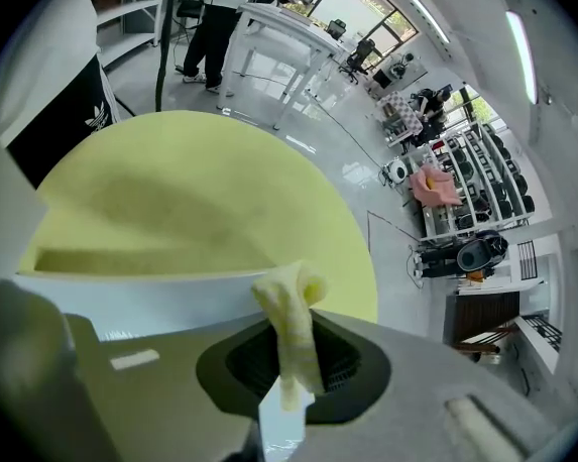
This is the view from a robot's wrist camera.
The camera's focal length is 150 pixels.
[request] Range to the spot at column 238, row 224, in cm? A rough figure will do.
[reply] Roughly 17 cm.
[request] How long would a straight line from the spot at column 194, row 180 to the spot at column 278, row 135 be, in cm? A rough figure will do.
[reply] Roughly 127 cm.
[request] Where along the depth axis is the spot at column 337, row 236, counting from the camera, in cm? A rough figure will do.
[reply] Roughly 23 cm.
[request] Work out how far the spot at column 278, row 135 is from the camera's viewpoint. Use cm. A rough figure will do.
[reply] Roughly 118 cm.
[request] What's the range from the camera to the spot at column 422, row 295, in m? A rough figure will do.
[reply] Roughly 1.89 m.
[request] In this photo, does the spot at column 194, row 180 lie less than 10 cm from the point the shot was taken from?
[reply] No.
